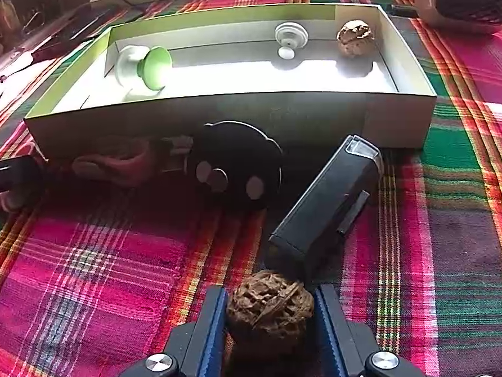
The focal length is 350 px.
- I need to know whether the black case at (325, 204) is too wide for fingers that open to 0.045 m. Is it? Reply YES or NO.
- NO
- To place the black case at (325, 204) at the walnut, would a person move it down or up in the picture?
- down
